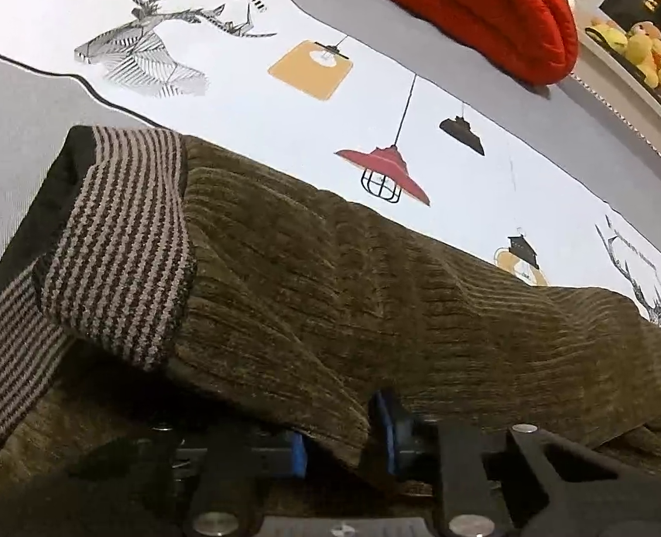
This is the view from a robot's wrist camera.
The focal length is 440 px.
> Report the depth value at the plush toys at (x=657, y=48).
Around 107.6cm.
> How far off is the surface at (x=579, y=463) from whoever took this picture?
Around 7.5cm.
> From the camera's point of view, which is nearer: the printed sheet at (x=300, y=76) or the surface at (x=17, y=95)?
The surface at (x=17, y=95).
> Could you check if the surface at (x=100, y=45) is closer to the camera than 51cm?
Yes.
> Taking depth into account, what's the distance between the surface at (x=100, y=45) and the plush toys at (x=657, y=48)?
Around 166.5cm.
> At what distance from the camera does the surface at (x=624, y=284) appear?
Around 41.0cm.
